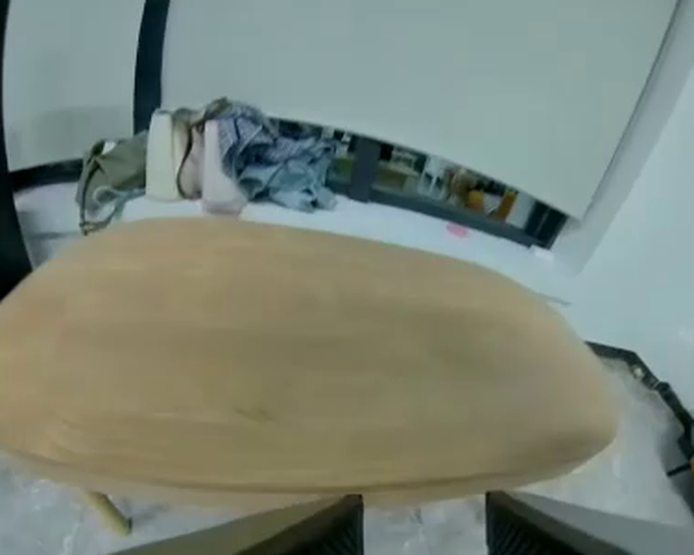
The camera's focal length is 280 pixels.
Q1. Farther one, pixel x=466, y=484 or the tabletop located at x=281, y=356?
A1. tabletop located at x=281, y=356

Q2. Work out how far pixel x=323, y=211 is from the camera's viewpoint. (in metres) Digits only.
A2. 0.954

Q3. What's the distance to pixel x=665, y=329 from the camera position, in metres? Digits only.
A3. 0.963

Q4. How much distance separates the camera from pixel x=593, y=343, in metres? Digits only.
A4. 1.113

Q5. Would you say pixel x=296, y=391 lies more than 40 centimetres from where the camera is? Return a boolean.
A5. False

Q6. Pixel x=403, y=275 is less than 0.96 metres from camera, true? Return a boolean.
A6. True

